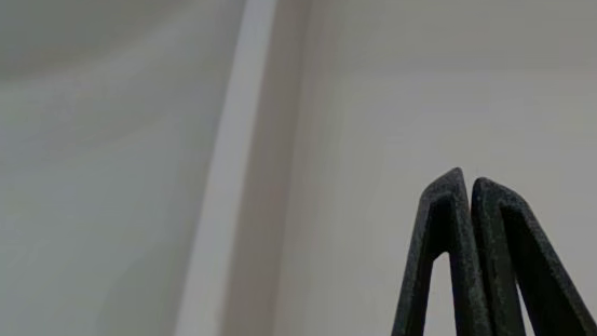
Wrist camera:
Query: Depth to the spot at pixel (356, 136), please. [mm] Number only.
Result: 360
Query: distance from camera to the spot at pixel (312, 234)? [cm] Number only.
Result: 32.2
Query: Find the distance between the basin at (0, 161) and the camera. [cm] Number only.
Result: 45.6
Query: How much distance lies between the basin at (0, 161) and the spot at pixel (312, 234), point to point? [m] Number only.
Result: 0.229
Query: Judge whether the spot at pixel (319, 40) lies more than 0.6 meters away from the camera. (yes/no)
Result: No.
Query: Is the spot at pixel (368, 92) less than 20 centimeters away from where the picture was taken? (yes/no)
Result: No.
